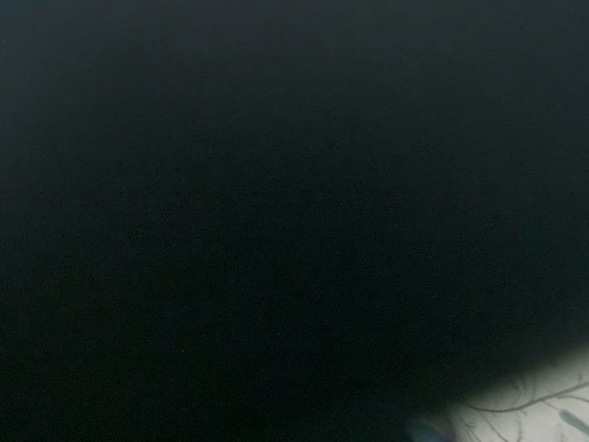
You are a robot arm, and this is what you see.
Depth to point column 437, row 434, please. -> Roughly 0.327 m
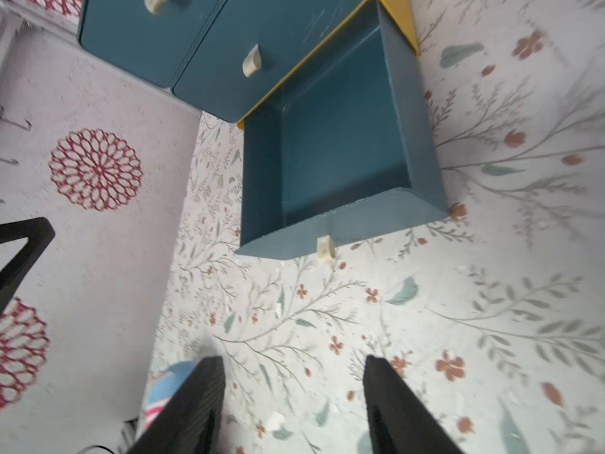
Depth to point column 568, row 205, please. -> Roughly 0.159 m
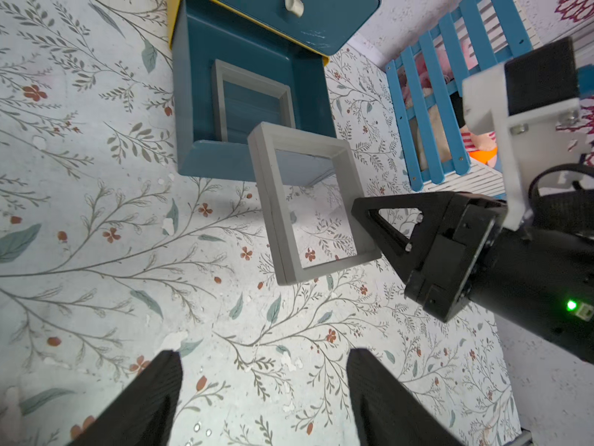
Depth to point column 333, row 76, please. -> Roughly 0.456 m
